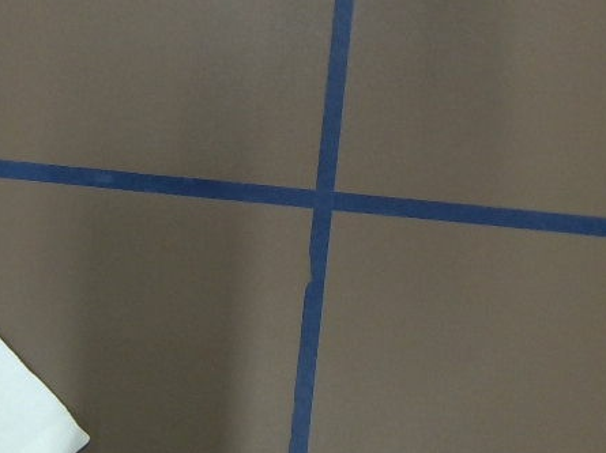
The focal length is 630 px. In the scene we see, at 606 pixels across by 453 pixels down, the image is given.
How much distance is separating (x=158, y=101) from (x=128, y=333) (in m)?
0.13

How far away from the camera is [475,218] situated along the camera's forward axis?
0.34m

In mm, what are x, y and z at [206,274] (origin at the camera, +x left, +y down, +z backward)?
(52, 26, -336)

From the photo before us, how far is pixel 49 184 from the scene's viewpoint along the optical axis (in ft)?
1.10

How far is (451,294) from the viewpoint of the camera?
1.105 ft

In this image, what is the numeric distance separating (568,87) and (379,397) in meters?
0.19

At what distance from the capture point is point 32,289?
335 millimetres

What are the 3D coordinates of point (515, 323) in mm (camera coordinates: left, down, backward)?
(-110, 50, -337)

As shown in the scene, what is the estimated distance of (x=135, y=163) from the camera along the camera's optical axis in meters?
0.34

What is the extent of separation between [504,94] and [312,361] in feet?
0.57

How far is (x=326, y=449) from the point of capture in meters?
0.34

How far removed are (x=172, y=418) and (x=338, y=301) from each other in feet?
0.36

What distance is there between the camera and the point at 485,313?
0.34m

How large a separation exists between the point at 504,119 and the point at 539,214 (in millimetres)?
53

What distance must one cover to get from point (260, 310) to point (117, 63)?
0.15m

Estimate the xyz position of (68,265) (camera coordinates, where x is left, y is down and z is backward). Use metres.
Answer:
(0.128, 0.022, -0.335)

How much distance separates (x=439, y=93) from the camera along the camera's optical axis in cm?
33.6

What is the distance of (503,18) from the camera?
336mm
